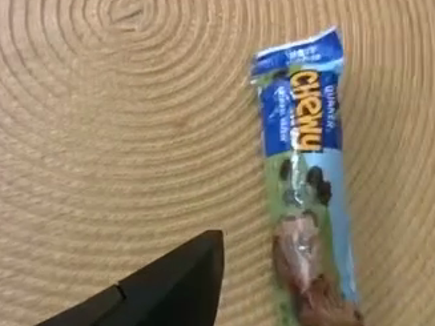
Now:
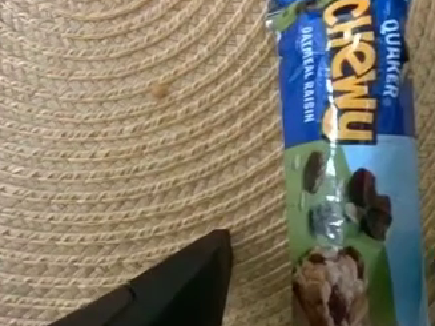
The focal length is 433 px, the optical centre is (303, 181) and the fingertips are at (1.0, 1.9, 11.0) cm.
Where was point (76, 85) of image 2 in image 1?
[123, 115]
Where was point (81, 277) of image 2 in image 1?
[124, 242]
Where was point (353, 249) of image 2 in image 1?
[311, 210]
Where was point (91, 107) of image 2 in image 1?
[133, 129]
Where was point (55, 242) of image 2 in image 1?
[106, 218]
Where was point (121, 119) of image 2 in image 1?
[154, 138]
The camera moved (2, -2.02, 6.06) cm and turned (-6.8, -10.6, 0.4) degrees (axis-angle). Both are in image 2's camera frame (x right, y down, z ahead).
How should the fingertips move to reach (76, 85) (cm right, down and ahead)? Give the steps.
Match in image 1: (123, 115)
Lens distortion: small
With the camera's turn undone = (123, 115) rotated by (6.8, 10.6, -0.4) degrees = (207, 67)
Disparity in x = 207 − 76 = 131 px
Pixels from centre = 207 − 303 = -96 px
Depth = (focal length × move right − pixels from centre × move ahead) ÷ disparity = (433 × 2 − (-96) × 6.06) ÷ 131 = (866 − (-581.76)) ÷ 131 = 1447.76 ÷ 131 = 11.1 cm
Right of the camera = (x − centre x) × depth ÷ focal length = (76 − 303) × 11.1 ÷ 433 = -5.8 cm
Down from the camera = (y − centre y) × depth ÷ focal length = (85 − 181) × 11.1 ÷ 433 = -2.5 cm
Offset = (right, down, depth) − fingertips = (-5.8, -2.5, 11.1) − (1.0, 1.9, 11.0) = (-6.8, -4.4, 0.1) cm
Between the fingers? no
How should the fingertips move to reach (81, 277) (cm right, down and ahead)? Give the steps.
Match in image 1: (124, 242)
Lens distortion: small
With the camera's turn undone = (124, 242) rotated by (6.8, 10.6, -0.4) degrees = (214, 189)
Disparity in x = 214 − 81 = 133 px
Pixels from centre = 214 − 303 = -89 px
Depth = (focal length × move right − pixels from centre × move ahead) ÷ disparity = (433 × 2 − (-89) × 6.06) ÷ 133 = (866 − (-539.34)) ÷ 133 = 1405.34 ÷ 133 = 10.6 cm
Right of the camera = (x − centre x) × depth ÷ focal length = (81 − 303) × 10.6 ÷ 433 = -5.4 cm
Down from the camera = (y − centre y) × depth ÷ focal length = (277 − 181) × 10.6 ÷ 433 = 2.4 cm
Offset = (right, down, depth) − fingertips = (-5.4, 2.4, 10.6) − (1.0, 1.9, 11.0) = (-6.4, 0.5, -0.4) cm
Between the fingers? no
